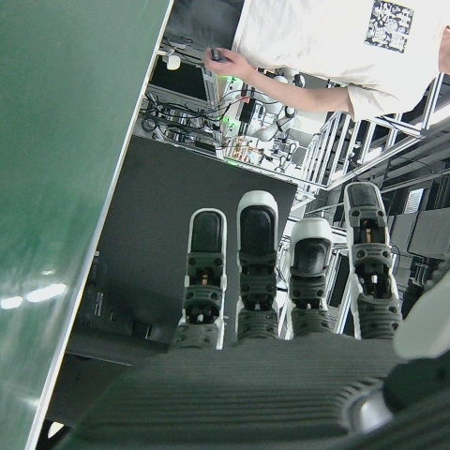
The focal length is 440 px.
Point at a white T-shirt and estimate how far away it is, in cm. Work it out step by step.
Pixel: (377, 47)
Opposite edges: (248, 60), (437, 60)
Size in the image = 437 − 248 = 189 px
Real size ≈ 60.6 cm
Distance = focal length × real size ÷ size in the image = 440 × 60.6 ÷ 189 = 141.1 cm
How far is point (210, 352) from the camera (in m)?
0.122
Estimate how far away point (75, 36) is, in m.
0.141
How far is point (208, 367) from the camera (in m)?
0.113
